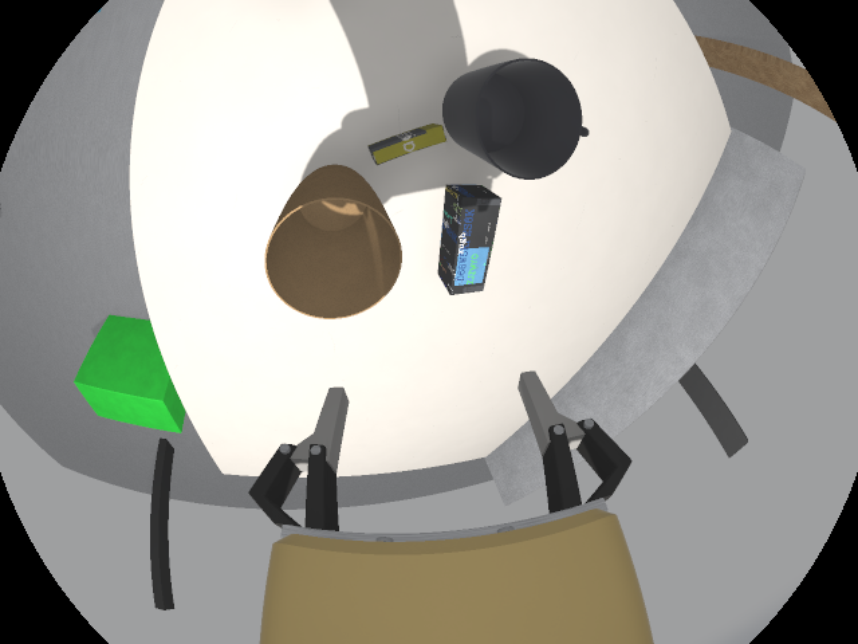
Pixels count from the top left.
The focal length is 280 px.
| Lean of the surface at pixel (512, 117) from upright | 90 degrees |
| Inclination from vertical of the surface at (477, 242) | 90 degrees |
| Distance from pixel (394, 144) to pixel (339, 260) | 4.3in |
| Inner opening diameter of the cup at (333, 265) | 3.1in |
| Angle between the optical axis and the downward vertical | 46 degrees |
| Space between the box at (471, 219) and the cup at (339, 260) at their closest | 2.9in |
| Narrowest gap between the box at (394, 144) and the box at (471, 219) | 2.0in |
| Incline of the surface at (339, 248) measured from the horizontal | 86 degrees |
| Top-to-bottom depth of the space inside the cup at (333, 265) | 4.9in |
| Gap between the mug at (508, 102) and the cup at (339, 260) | 3.2in |
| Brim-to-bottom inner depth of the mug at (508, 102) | 3.1in |
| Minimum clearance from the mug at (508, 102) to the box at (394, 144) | 0.4in |
